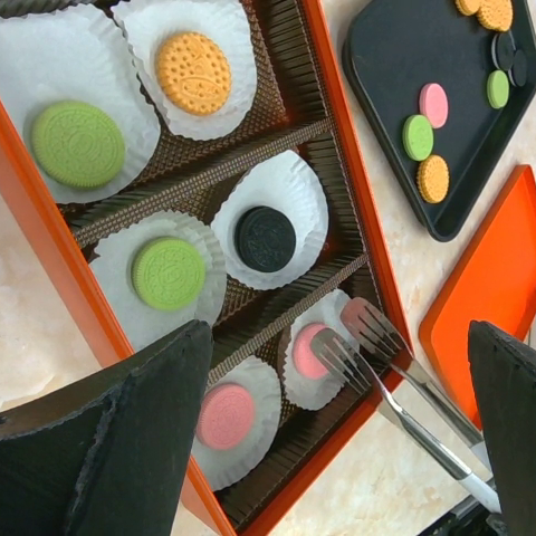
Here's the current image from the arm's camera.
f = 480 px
### Would it be a mistake to describe the crimped white paper cup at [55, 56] as being to the left of the orange cookie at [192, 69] in this photo?
No.

### If a vertical line is drawn on the image halfway between the orange cookie and the crimped white paper cup, is the orange cookie to its left or right?
Right.

### To drag the black tray at [413, 45] toward the centre of the photo, which way should it be pulled, right or left?
Left.

